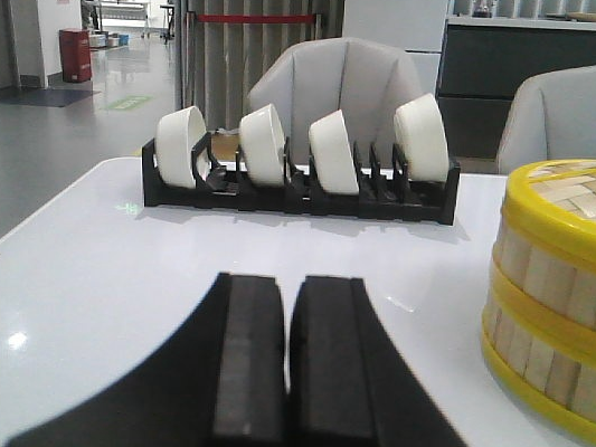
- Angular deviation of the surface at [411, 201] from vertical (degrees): 64°
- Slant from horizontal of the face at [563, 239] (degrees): 89°
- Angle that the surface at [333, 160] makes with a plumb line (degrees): 1°
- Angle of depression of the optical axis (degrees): 23°
